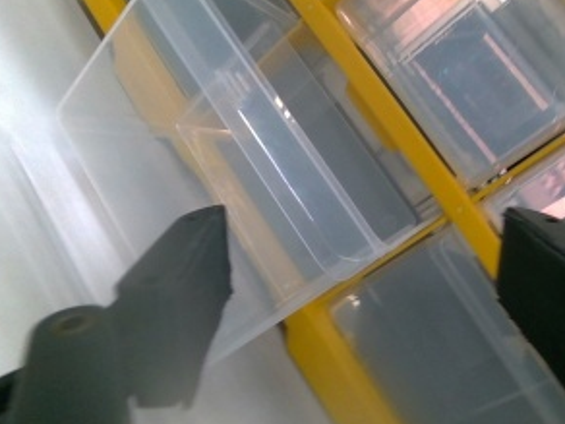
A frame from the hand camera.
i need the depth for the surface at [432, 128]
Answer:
roughly 7.6in
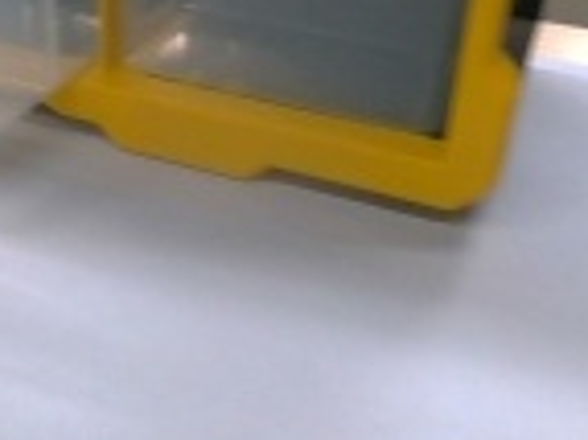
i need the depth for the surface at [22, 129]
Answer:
roughly 12.5in
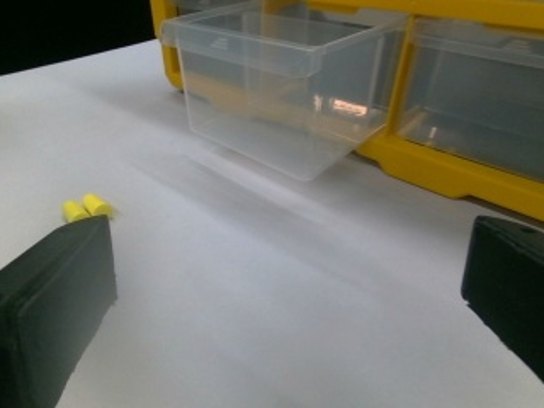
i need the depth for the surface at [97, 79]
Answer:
roughly 17.6in
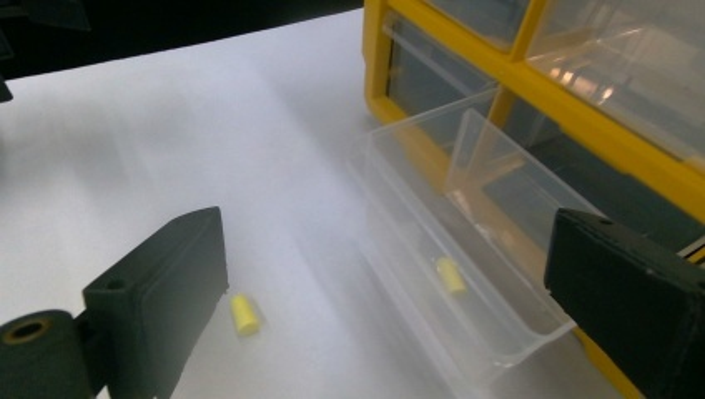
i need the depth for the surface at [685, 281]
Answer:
roughly 2.4in
